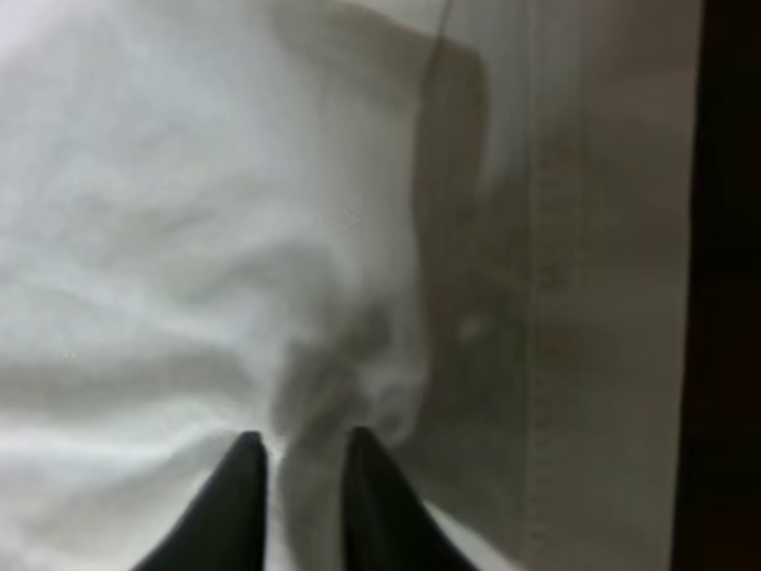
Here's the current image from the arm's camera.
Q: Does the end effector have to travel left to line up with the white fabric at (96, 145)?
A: yes
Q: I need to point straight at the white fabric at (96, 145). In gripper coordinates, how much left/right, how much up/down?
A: Go 1.9 inches to the left and 1.7 inches up.
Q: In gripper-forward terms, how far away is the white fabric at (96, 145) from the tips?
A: I'd say 2.2 inches.
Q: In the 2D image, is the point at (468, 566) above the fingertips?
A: No.
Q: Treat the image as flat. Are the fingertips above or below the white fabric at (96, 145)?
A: The fingertips appear below the white fabric at (96, 145) in the image.
